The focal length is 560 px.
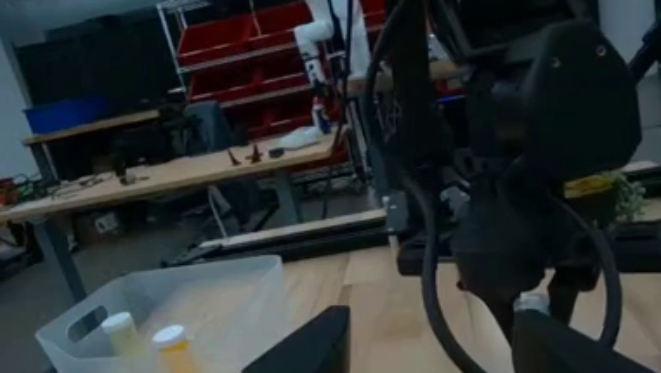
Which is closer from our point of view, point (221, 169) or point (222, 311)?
point (222, 311)

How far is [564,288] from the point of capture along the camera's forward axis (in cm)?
34.4

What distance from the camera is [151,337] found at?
0.631 metres

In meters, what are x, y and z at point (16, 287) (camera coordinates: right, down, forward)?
(-2.380, 0.779, 4.479)

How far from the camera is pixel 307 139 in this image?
9.035 feet

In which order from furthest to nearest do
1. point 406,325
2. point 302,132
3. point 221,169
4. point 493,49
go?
point 302,132
point 221,169
point 406,325
point 493,49

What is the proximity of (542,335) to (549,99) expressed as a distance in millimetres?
206

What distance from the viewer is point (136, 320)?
62.8 cm

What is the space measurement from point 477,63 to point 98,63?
5.041 meters

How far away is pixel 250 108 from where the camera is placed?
12.879 ft

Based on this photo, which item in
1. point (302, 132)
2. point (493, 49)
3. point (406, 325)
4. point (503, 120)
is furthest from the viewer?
point (302, 132)

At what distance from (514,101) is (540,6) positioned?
0.308 feet

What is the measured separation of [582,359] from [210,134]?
3082mm

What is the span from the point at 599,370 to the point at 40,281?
490.3cm

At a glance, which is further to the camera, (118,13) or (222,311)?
(118,13)

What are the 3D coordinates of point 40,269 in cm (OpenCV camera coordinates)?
(-231.3, 68.1, 471.7)

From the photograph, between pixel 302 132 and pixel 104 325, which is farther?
pixel 302 132

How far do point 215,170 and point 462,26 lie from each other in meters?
2.354

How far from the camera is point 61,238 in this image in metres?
3.065

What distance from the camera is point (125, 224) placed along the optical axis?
4253mm

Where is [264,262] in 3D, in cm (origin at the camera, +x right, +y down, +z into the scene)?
(-6.6, 7.8, 57.7)

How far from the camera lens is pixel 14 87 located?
5104 millimetres

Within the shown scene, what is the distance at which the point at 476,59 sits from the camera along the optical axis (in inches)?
12.57
